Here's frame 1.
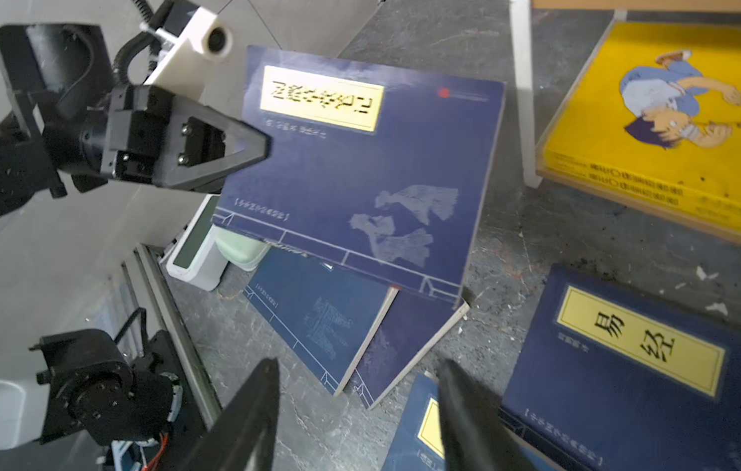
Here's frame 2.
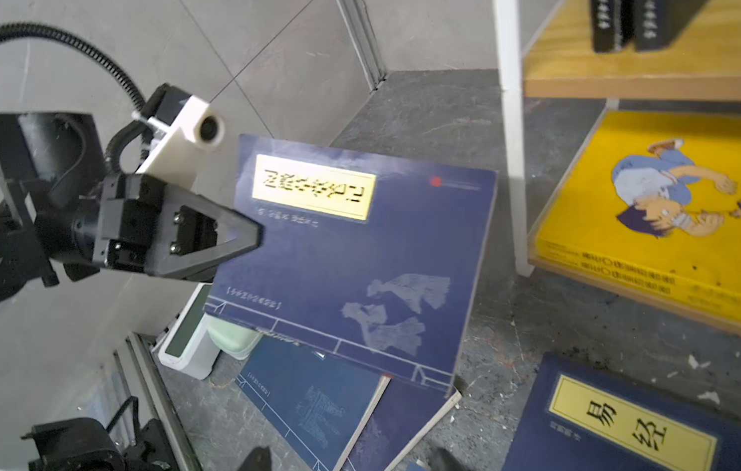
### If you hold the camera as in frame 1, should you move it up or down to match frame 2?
up

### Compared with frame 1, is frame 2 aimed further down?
no

